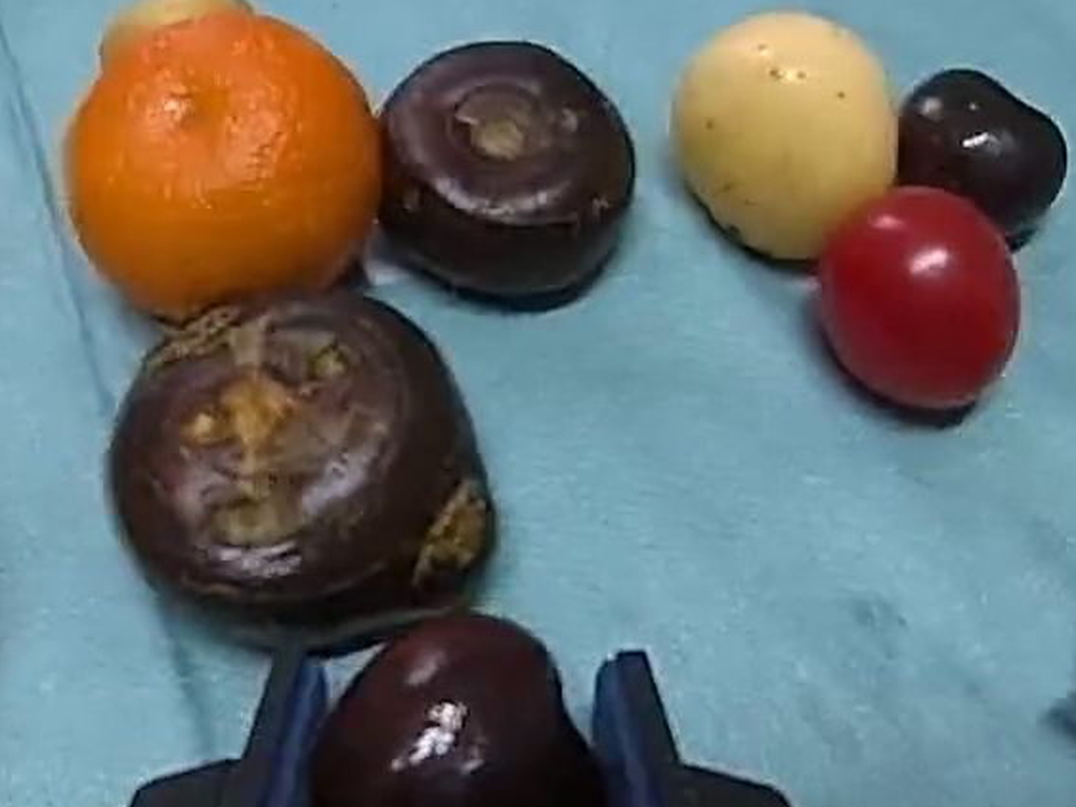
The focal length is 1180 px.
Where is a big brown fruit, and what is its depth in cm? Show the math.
Position in the image: (299, 442)
Edge pixels: (113, 501), (471, 420)
Size in the image = √((471 − 113)² + (501 − 420)²) = 367 px
Real size ≈ 4.2 cm
Distance from the camera = focal length × real size ÷ size in the image = 1180 × 4.2 ÷ 367 = 13.5 cm
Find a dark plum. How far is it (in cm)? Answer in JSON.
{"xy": [457, 786], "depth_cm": 10.5}
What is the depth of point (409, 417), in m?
0.132
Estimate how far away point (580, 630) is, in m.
0.142
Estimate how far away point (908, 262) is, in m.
0.154
